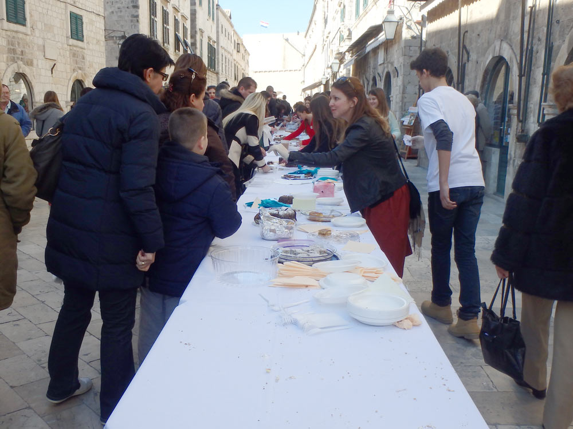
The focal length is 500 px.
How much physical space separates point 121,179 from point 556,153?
182 cm

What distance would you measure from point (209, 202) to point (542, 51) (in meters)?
6.20

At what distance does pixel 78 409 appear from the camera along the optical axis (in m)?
2.53

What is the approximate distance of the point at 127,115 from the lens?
6.73 ft

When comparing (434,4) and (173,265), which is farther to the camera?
(434,4)

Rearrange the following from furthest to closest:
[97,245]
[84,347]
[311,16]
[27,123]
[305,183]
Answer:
[311,16], [27,123], [305,183], [84,347], [97,245]

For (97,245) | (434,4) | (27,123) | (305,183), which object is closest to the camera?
(97,245)

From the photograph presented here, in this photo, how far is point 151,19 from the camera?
19969mm

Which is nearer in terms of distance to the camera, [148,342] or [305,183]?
[148,342]

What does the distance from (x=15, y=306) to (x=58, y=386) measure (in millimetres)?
1612

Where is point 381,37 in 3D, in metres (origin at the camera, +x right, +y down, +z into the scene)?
(2.74, -5.09, 14.30)

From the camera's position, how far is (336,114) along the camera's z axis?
336 cm

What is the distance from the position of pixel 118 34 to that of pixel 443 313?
1821cm

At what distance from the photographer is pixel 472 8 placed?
9.31 metres

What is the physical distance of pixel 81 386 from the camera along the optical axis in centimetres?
265

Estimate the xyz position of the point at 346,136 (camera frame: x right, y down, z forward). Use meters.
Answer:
(0.40, -0.51, 3.27)

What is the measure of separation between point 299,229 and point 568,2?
5.29m

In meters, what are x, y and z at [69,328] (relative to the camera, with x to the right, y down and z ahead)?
(-1.04, 0.55, 2.40)

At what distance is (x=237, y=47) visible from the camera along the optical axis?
2096 inches

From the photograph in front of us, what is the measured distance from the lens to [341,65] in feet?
89.0

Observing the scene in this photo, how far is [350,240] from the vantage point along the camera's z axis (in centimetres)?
251

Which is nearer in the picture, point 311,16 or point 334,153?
point 334,153

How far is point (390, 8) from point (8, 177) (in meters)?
13.3
